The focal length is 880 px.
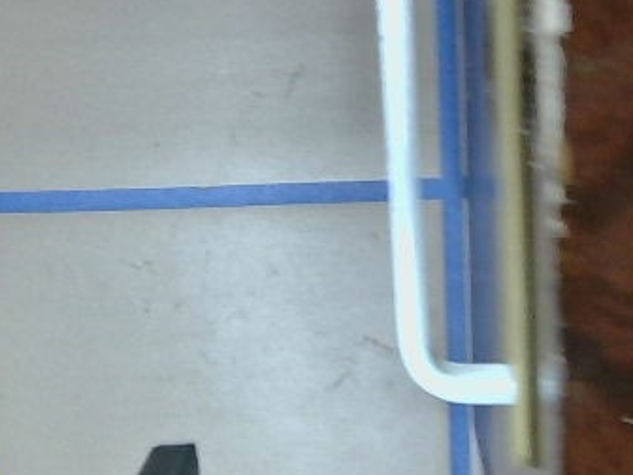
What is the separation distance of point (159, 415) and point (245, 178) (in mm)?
129

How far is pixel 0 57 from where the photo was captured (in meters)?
0.406

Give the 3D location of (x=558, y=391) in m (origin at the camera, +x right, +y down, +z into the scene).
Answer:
(0.056, 0.035, 0.202)

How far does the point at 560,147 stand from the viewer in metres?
0.187

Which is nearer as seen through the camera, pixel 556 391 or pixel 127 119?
pixel 556 391

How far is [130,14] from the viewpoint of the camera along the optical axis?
395mm

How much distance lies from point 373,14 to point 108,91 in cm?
12.5

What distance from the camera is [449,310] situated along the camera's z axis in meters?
0.415

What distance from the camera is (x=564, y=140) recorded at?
18.7 cm

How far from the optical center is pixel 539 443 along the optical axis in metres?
0.215

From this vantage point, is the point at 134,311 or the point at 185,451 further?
the point at 134,311

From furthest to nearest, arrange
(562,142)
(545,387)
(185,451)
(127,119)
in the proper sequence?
(127,119) → (545,387) → (562,142) → (185,451)

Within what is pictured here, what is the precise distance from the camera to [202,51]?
396 mm

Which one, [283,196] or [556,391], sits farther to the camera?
[283,196]

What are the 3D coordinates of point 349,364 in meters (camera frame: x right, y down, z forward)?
(0.016, 0.061, 0.432)

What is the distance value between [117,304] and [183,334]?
34mm

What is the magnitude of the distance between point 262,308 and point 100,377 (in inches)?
3.47

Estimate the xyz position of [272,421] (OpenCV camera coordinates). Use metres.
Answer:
(-0.021, 0.090, 0.444)

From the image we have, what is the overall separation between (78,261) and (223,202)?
0.076 m

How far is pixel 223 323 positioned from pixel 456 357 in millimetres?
113

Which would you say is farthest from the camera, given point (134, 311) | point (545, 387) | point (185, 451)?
point (134, 311)

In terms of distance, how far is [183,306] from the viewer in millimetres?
431

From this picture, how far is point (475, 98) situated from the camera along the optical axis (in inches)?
14.66
